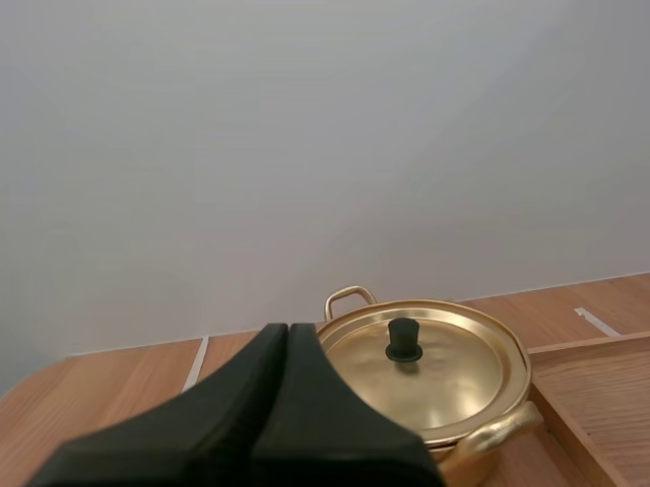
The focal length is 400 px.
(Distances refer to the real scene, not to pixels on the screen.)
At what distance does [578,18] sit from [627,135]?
14.8 cm

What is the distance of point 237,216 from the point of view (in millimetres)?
454

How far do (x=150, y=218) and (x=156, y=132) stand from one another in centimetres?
9.7

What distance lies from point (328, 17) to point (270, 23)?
5.8 centimetres

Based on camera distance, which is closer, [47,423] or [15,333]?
[47,423]

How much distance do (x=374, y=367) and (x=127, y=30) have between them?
0.390 meters

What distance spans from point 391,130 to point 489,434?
324 millimetres

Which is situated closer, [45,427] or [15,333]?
[45,427]

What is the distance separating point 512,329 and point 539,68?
11.36 inches

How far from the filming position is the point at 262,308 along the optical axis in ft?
1.627

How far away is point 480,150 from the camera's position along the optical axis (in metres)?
0.451

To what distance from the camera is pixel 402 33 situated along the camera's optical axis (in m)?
0.404

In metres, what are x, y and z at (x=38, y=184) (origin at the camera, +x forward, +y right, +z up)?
(0.423, -0.319, 0.063)

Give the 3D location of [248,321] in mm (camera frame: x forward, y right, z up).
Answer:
(500, -106, -99)

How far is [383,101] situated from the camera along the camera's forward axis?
0.425 m

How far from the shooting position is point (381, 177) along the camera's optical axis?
0.452 m

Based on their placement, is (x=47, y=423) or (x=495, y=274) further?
(x=495, y=274)

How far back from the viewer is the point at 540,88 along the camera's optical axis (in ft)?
1.423

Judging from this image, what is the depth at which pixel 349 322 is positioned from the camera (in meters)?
0.353

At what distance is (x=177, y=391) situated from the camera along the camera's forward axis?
1.337 ft

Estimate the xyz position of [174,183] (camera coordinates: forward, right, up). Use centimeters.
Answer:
(43.6, -17.5, 6.6)
